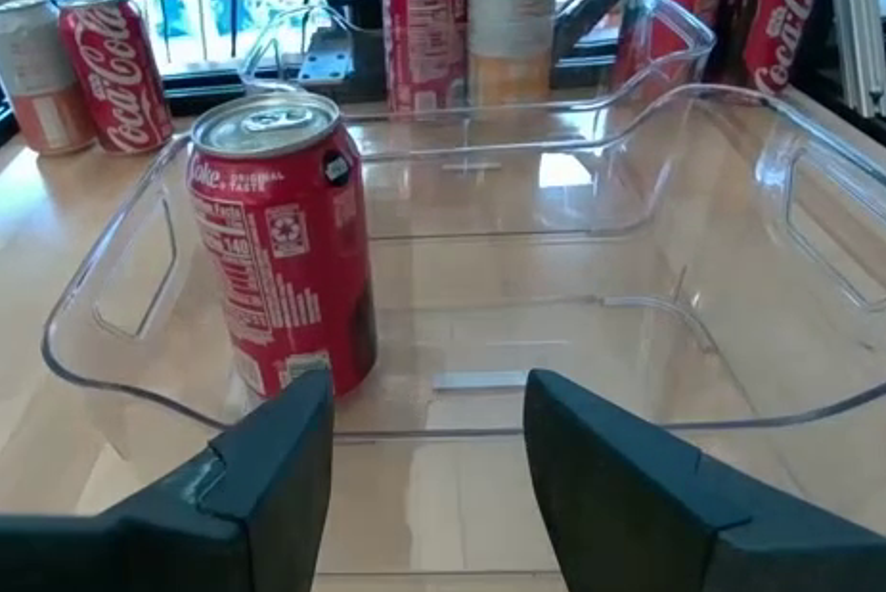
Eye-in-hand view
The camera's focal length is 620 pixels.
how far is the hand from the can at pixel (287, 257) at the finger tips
approx 12.1 centimetres

